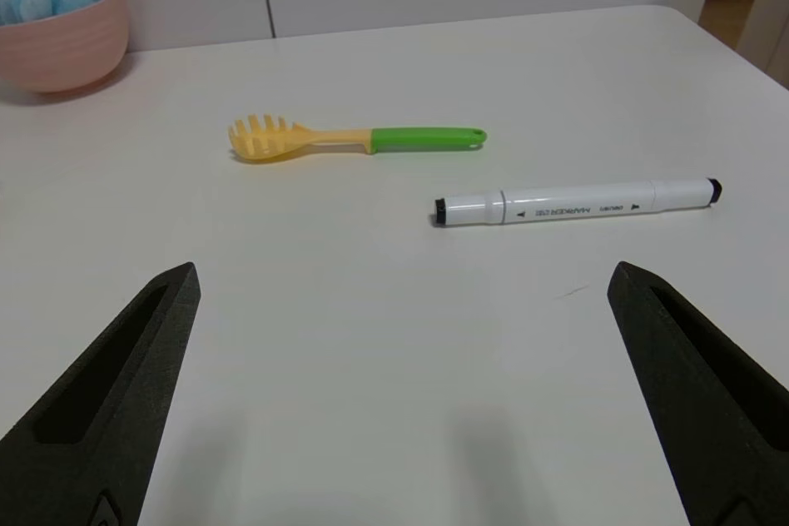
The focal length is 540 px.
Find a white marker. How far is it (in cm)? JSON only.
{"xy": [501, 206], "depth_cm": 29.7}
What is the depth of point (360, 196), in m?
0.34
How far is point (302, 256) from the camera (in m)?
0.30
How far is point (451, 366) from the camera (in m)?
0.23
